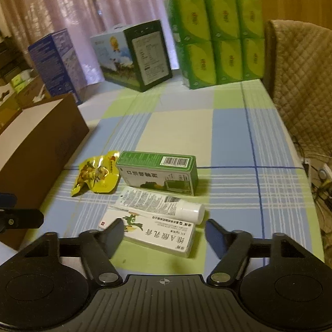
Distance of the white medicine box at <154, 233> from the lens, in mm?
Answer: 223 mm
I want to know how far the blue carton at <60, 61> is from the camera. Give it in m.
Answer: 0.462 m
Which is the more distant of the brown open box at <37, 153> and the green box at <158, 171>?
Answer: The brown open box
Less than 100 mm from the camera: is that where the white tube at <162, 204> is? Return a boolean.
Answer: False
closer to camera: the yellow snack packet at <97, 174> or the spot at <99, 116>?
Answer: The yellow snack packet at <97, 174>
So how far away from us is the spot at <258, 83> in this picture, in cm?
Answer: 47.1 cm
